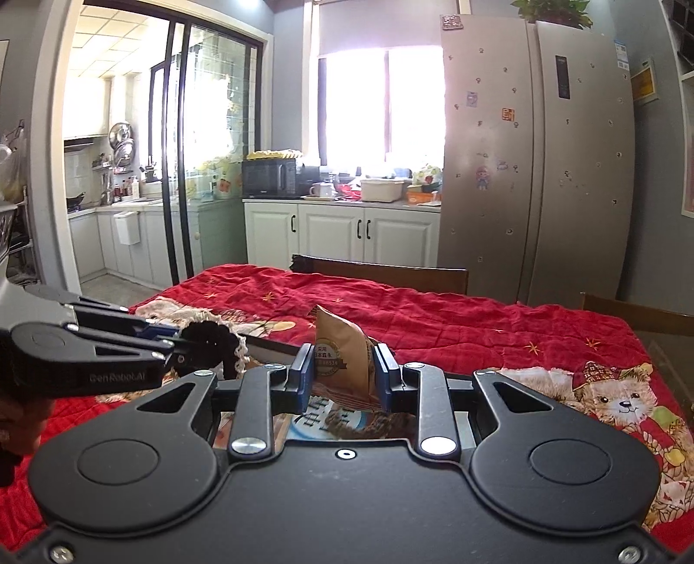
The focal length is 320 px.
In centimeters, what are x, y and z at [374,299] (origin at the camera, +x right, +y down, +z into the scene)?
(5.5, 4.8, 59.5)

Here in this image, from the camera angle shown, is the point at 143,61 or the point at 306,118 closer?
the point at 306,118

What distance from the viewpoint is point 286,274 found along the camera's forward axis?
0.704 m

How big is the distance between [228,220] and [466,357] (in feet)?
7.174

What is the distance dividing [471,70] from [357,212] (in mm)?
1041

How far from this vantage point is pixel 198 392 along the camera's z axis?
0.074 m

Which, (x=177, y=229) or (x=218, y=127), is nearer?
(x=177, y=229)

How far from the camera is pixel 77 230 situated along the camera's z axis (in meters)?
2.623

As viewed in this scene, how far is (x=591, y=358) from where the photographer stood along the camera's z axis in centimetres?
36.9

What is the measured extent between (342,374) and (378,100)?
2.374 meters

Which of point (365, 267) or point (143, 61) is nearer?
point (365, 267)

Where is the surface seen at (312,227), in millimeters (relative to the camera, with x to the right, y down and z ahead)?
(-199, -290, 2024)

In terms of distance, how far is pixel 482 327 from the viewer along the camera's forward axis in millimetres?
496

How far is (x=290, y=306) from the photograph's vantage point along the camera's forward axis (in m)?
0.569

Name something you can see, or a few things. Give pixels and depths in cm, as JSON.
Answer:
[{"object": "brown triangular snack packet", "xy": [341, 355], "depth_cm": 13.7}]

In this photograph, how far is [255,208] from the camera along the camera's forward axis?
216.1 cm

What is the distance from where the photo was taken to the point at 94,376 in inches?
4.19

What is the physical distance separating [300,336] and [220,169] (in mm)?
2025
